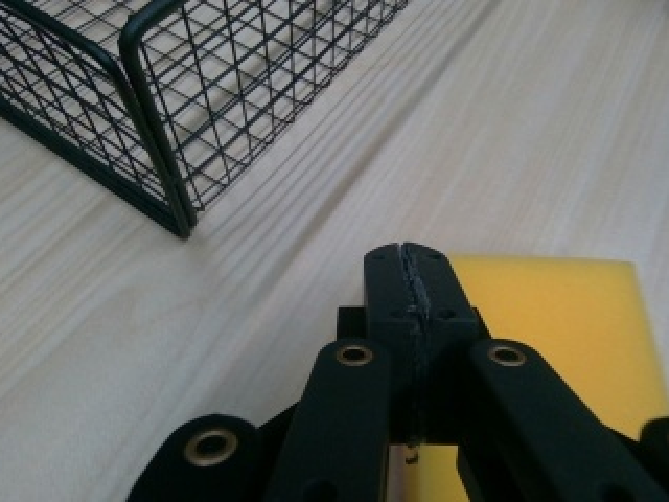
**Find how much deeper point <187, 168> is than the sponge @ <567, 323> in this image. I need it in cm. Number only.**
4.4

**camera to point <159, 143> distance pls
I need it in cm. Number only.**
11.7

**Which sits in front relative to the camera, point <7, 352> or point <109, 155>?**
point <7, 352>

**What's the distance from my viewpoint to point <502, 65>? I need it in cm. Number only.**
21.0

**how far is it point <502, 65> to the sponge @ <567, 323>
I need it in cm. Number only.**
13.8

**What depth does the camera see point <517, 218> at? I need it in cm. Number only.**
17.3

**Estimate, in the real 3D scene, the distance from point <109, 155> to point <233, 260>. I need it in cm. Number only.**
6.3

